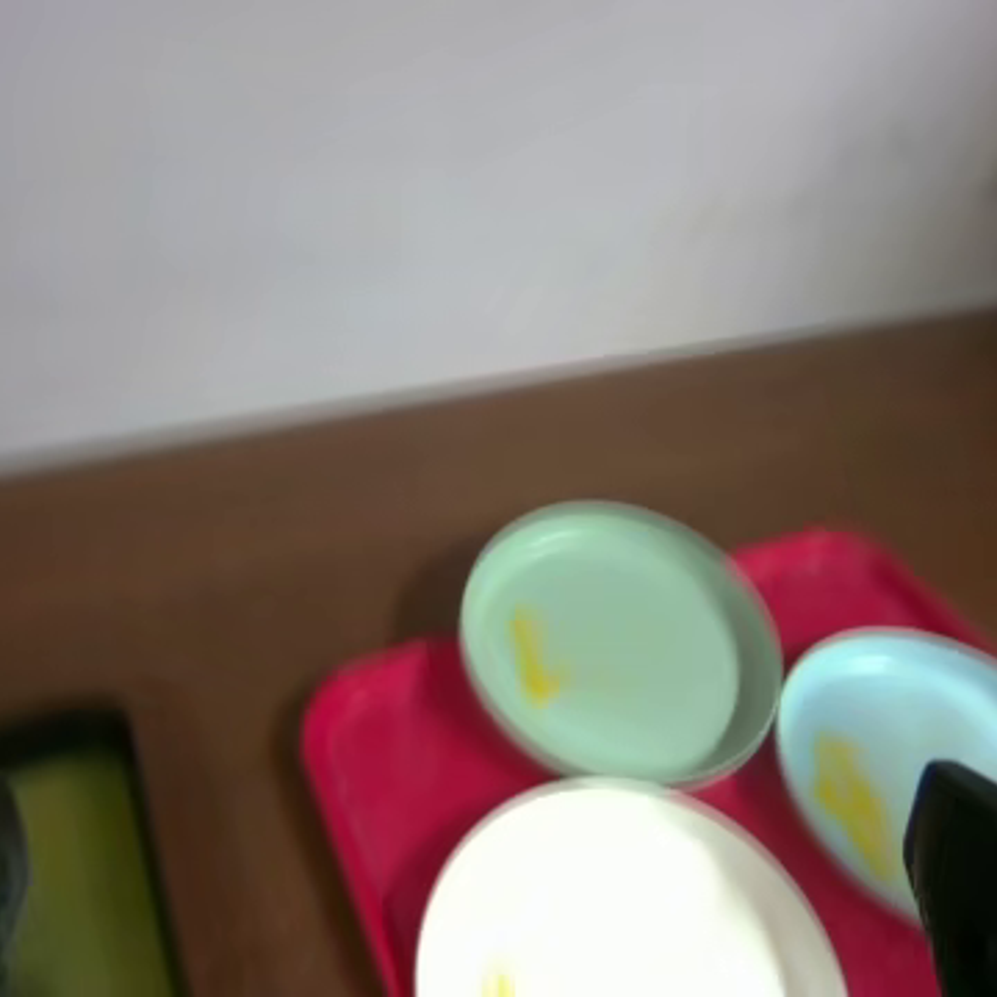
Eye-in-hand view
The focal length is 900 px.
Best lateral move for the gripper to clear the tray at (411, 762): right.
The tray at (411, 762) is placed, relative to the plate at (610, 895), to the left in this shot.
